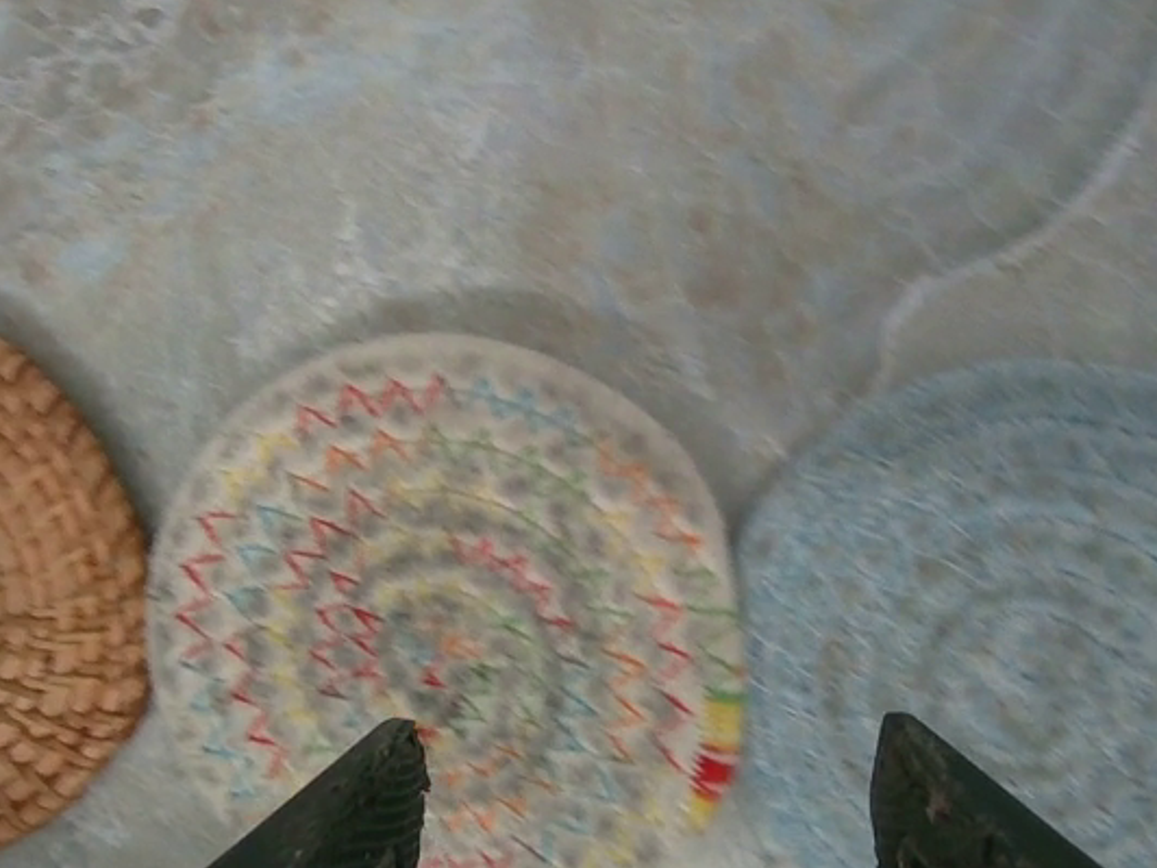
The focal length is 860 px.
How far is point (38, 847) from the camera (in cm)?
16.2
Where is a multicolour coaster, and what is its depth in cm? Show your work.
Position in the image: (449, 636)
Edges: (203, 454), (710, 815)
Apparent size = √((710 − 203)² + (815 − 454)²) = 622 px
Physical size ≈ 10.3 cm
Depth = focal length × physical size / apparent size = 860 × 10.3 / 622 = 14.2 cm
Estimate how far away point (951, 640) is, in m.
0.135
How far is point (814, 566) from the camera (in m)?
0.137
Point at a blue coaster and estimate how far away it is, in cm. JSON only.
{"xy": [1036, 625], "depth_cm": 13.4}
